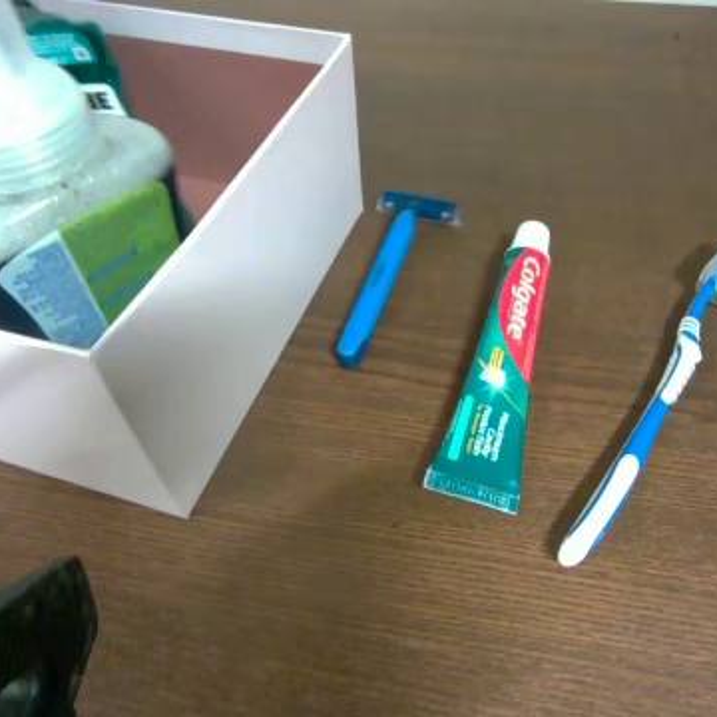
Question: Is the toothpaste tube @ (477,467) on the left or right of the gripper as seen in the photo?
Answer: right

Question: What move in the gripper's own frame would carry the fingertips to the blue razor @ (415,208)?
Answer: 0.5 cm to the right, 0.1 cm up and 26.9 cm forward

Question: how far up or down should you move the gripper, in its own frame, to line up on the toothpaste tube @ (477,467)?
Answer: 6.3 cm down

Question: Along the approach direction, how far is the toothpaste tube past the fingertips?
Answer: 12.6 cm

